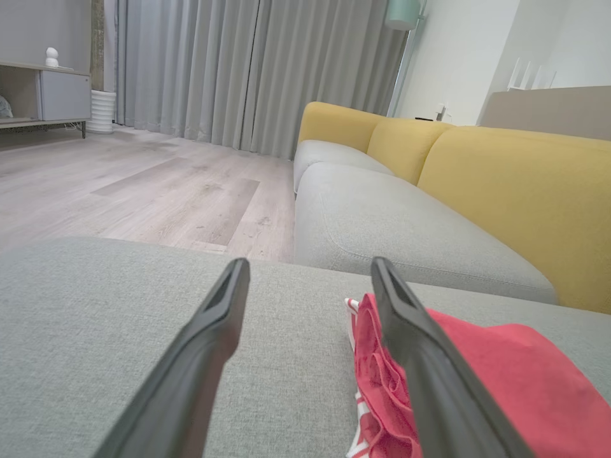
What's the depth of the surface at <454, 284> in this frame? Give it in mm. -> The estimated depth of the surface at <454, 284> from the camera is 621 mm.
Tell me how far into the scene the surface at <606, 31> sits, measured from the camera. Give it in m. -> The surface at <606, 31> appears at a camera distance of 1.311 m.
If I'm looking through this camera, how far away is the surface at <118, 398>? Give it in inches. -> The depth of the surface at <118, 398> is 7.5 in.
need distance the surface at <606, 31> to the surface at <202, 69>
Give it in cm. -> Measured point to point, the surface at <606, 31> and the surface at <202, 69> are 321.1 cm apart.
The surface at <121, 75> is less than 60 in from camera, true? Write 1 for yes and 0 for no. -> 0
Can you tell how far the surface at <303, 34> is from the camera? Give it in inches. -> In this image, the depth of the surface at <303, 34> is roughly 126.7 in.
